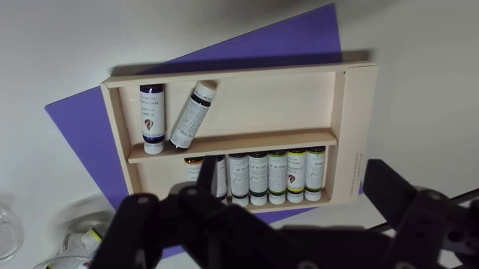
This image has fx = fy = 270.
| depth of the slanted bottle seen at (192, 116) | 297mm |
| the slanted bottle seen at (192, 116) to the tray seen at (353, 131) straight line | 186mm |
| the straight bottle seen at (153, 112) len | 79mm |
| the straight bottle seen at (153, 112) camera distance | 286mm |
